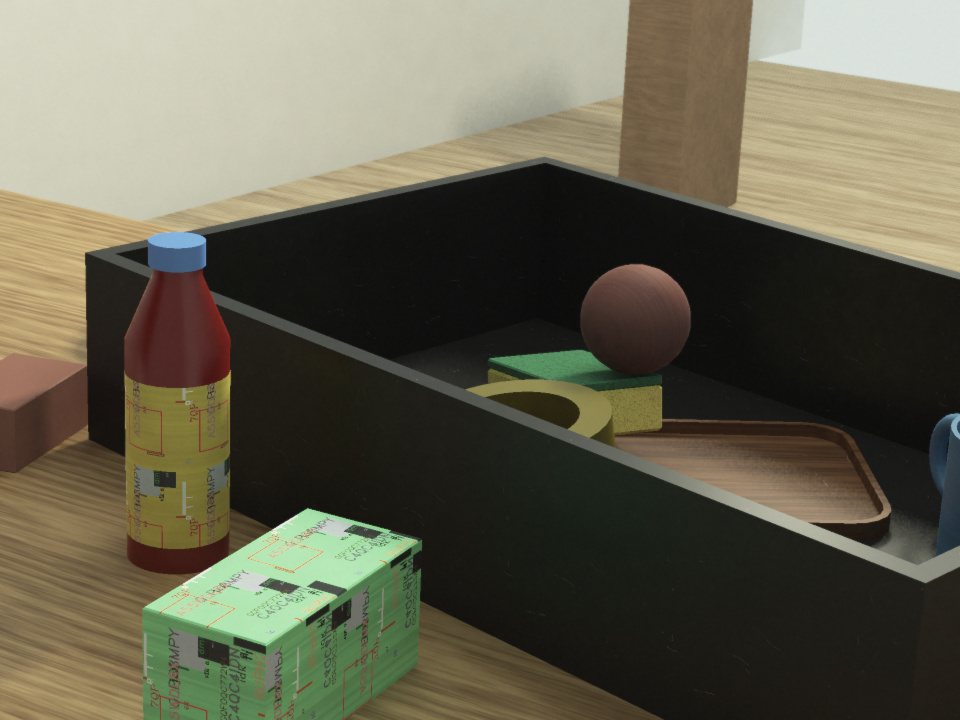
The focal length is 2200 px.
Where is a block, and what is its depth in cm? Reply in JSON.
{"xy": [38, 407], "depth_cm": 131.5}
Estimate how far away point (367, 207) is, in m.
1.458
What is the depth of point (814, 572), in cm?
96.5
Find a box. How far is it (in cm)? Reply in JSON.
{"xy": [287, 626], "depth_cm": 97.3}
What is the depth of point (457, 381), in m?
1.475
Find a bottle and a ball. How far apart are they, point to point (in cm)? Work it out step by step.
Bottle: at (177, 415), depth ≈ 114.9 cm
Ball: at (635, 319), depth ≈ 129.7 cm
Gap in the image plane ≈ 25.5 cm
Depth gap = 129.7 - 114.9 = 14.8 cm
Straight-line distance = sqrt(gap in the image plane^2 + depth gap^2) = sqrt(25.5^2 + 14.8^2) = 29.5 cm
